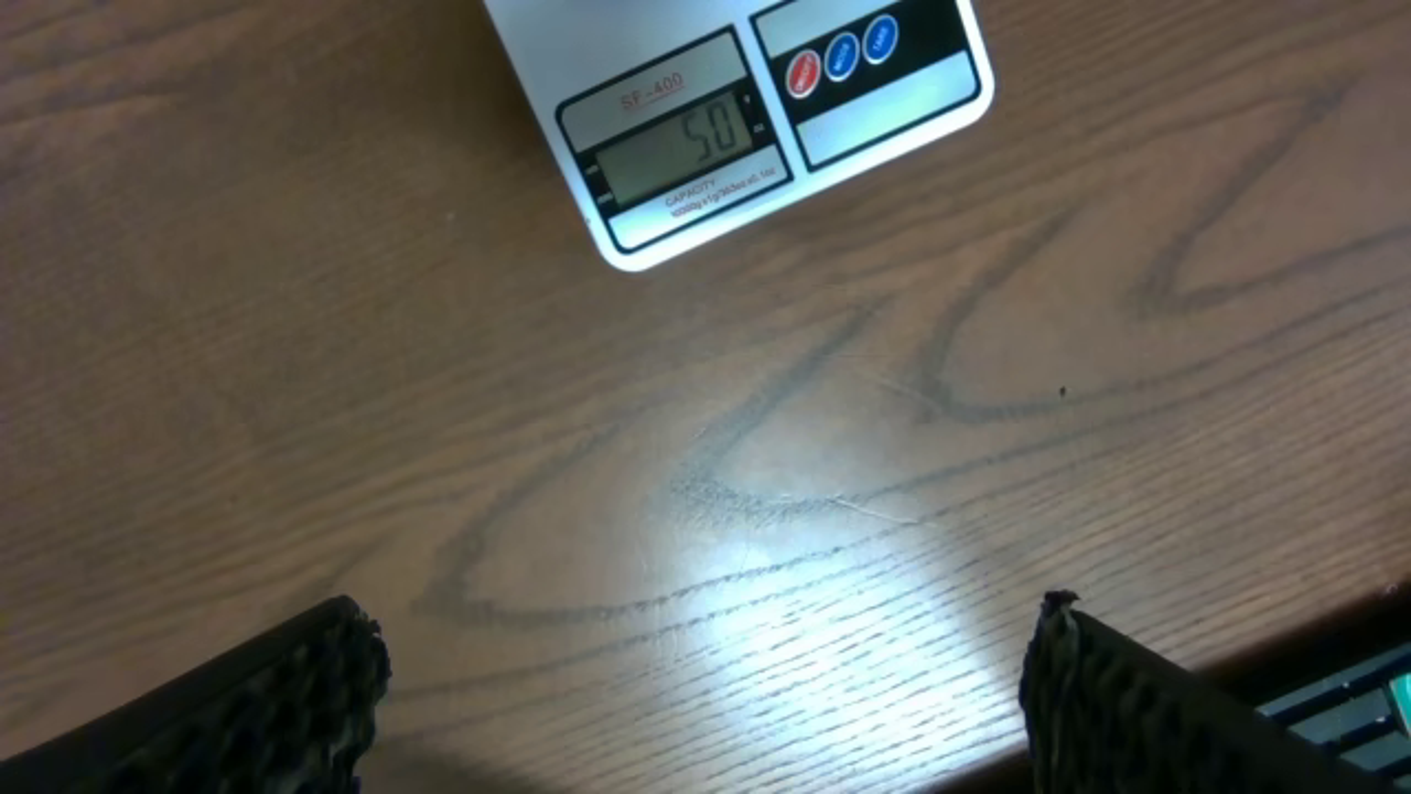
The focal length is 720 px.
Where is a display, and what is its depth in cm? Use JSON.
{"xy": [697, 140], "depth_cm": 24.8}
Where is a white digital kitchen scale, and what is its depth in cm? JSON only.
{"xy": [717, 102], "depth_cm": 24.6}
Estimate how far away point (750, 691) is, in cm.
29.5
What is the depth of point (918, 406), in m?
0.28
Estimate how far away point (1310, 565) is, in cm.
29.0
